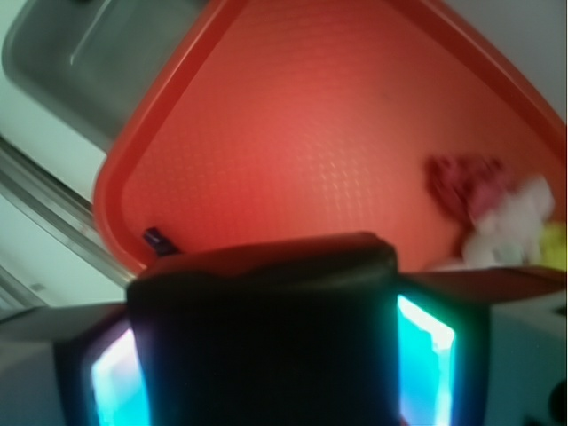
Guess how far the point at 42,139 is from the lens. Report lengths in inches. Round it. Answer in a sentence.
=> The distance between the camera and the point at 42,139 comes out to 9 inches.
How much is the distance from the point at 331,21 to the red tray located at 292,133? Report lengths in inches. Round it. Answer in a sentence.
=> The estimated distance from the red tray located at 292,133 to the point at 331,21 is 3 inches.
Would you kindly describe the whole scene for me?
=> A red tray with a textured base lies on a pale surface, with part of a grey container beside it. A small dark object sits near one corner of the tray, and crumpled pink, white and yellow items lie towards the right. The dark gripper fills the bottom of the view, with bright bluish light showing on either side of it.
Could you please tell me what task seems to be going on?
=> The gripper is over a tray of small items, possibly to pick up or sort them.
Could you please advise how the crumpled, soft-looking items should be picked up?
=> Pinch a raised fold gently.
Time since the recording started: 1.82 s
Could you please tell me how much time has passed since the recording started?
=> 1.82 s have passed since the recording started.
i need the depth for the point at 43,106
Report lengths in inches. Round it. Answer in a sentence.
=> Along the camera's viewing axis, the point at 43,106 is 9 inches out.
